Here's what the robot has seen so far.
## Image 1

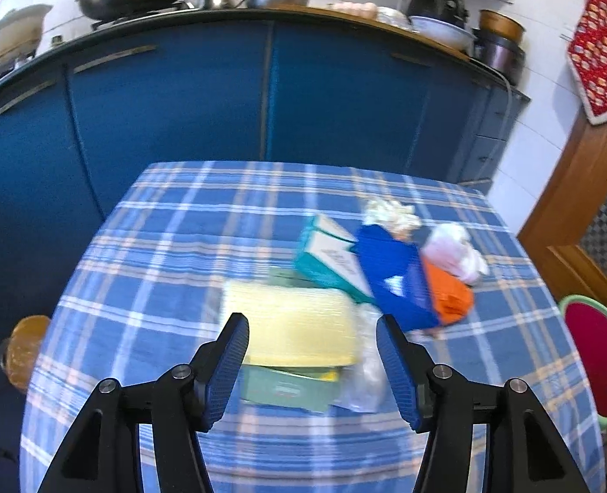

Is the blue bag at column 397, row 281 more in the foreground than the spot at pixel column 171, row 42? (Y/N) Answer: Y.
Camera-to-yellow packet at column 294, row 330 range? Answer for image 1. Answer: About 0.149m.
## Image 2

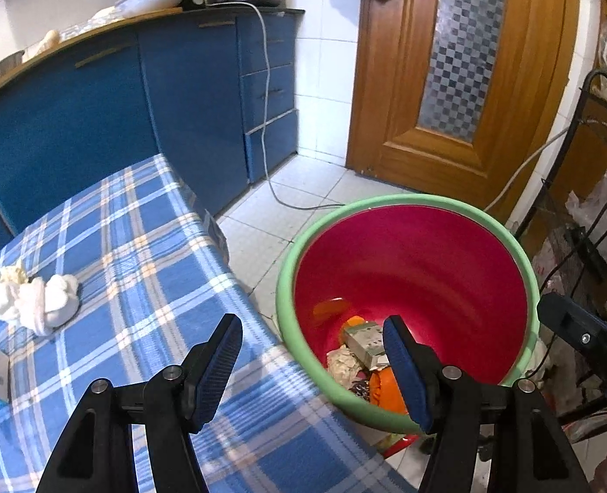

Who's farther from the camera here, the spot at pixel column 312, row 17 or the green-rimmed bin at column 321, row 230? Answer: The spot at pixel column 312, row 17 is further away.
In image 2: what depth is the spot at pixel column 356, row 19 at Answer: 0.798m from the camera.
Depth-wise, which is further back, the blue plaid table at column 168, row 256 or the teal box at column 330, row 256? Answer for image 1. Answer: The blue plaid table is farther.
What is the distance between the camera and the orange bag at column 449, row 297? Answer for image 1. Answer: About 0.191m.
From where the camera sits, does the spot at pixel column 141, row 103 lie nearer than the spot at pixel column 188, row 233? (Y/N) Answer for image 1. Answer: N.
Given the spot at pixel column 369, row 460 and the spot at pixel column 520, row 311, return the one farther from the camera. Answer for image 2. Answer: The spot at pixel column 520, row 311, I'd say.
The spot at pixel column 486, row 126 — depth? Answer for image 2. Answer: 0.821m or so.
